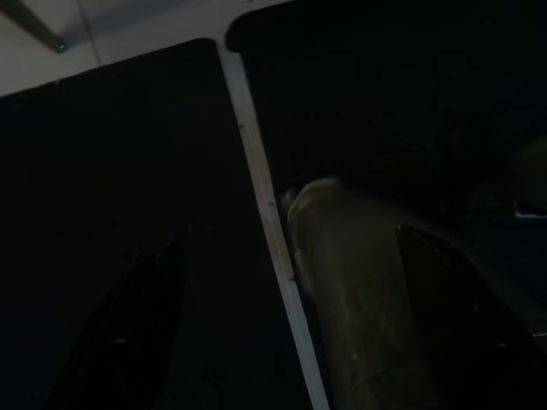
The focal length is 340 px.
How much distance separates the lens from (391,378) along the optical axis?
0.289ft

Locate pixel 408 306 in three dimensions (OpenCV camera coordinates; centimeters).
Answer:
(3.9, 2.9, 9.9)

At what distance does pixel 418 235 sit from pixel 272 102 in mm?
133

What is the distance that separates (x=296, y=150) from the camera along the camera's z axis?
0.654 feet

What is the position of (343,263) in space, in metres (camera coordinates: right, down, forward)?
(0.024, 0.020, 0.117)

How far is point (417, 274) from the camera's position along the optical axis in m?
0.09

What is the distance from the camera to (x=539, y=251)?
17.7 centimetres

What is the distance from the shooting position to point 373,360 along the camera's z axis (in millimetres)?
96

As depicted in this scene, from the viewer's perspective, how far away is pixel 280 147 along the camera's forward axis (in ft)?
0.66

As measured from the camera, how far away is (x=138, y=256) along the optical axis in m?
0.09

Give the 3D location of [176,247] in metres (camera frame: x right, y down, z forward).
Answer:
(-0.026, 0.011, 0.093)

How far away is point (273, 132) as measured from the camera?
0.655 ft

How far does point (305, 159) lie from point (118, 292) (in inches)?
5.69

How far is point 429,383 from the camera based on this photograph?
0.08 metres
